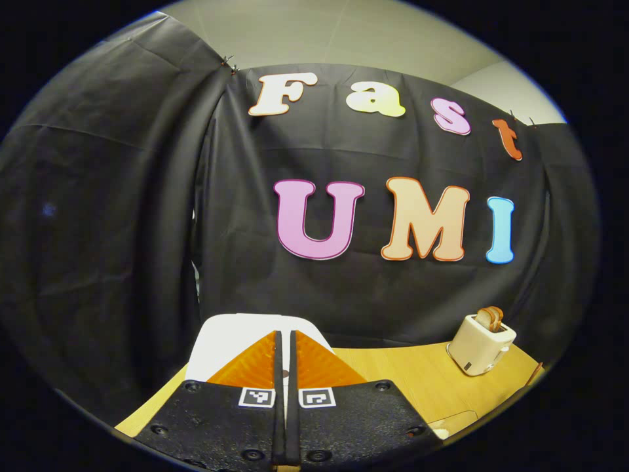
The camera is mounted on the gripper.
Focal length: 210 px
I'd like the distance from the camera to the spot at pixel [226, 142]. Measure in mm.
723 millimeters

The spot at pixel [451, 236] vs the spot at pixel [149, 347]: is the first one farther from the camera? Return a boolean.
true

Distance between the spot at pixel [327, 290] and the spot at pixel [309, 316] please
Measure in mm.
140 millimeters

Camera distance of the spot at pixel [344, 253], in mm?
725 millimeters

